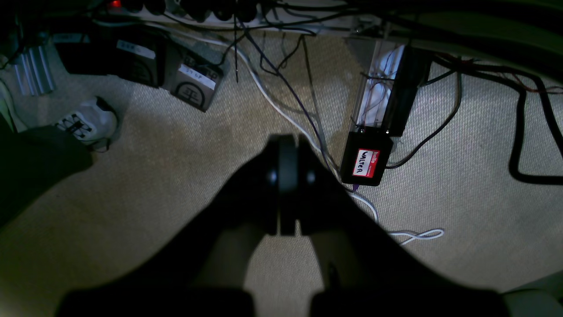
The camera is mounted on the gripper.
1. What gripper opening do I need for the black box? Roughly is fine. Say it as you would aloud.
Nine centimetres.
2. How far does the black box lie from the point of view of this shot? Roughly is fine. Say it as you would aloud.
Forty-seven centimetres.
